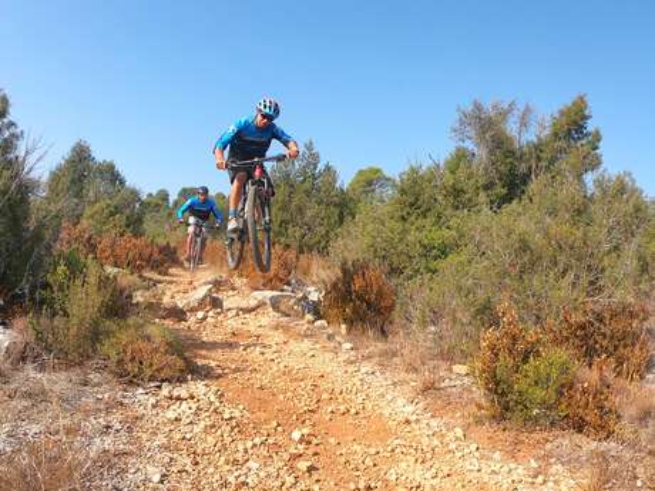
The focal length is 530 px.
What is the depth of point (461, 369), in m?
6.457
